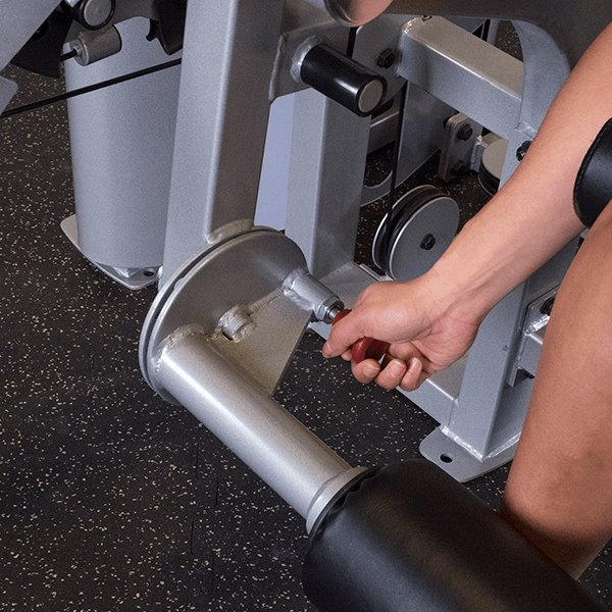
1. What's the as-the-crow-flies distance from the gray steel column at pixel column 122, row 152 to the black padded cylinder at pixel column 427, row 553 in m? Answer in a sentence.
A straight line from the gray steel column at pixel column 122, row 152 to the black padded cylinder at pixel column 427, row 553 would be 0.87 m long.
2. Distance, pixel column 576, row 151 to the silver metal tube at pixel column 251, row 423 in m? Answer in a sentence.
The distance from pixel column 576, row 151 to the silver metal tube at pixel column 251, row 423 is 0.34 m.
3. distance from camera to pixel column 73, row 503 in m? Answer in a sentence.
Pixel column 73, row 503 lies at roughly 1.82 m from the camera.
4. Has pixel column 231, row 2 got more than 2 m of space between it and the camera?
No
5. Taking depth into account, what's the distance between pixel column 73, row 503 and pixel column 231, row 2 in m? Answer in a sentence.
The direct distance between pixel column 73, row 503 and pixel column 231, row 2 works out to 0.68 m.
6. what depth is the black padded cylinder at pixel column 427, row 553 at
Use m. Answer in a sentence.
In this image, the depth of the black padded cylinder at pixel column 427, row 553 is roughly 1.20 m.
